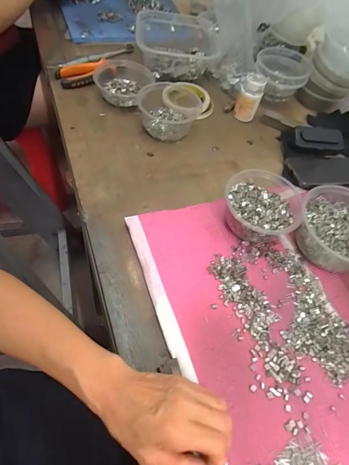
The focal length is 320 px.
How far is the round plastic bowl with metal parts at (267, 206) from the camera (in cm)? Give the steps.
Opposite edges: (225, 207), (302, 206)
True size ≈ 11.6 cm
Size in pixels = sqrt((302 - 225)^2 + (207 - 206)^2) = 77 px
Depth = focal length * true size / size in pixels = 320 * 11.6 / 77 = 48.2 cm
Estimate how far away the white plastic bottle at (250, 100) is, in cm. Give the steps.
Opposite edges: (257, 72), (242, 122)
True size ≈ 10.4 cm
Size in pixels = sqrt((257 - 242)^2 + (122 - 72)^2) = 52 px
Depth = focal length * true size / size in pixels = 320 * 10.4 / 52 = 64.0 cm
